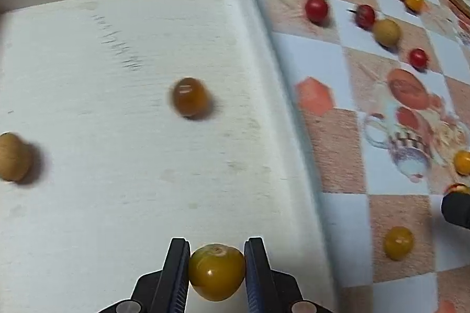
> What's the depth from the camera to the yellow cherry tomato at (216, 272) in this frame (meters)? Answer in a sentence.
Along the camera's viewing axis, the yellow cherry tomato at (216, 272) is 0.106 meters out.
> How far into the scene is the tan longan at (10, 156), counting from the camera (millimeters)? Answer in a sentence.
From the lens, the tan longan at (10, 156) is about 147 millimeters away.
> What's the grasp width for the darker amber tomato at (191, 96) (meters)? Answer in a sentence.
The real width of the darker amber tomato at (191, 96) is roughly 0.024 meters.
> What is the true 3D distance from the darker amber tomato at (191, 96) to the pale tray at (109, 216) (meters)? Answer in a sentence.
The segment joining the darker amber tomato at (191, 96) and the pale tray at (109, 216) has a length of 0.081 meters.
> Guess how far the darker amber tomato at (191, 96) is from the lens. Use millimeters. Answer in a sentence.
The camera sees the darker amber tomato at (191, 96) at a depth of 180 millimeters.
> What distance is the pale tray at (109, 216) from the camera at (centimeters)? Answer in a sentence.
From the viewpoint of this photo, the pale tray at (109, 216) is 16.7 centimeters away.
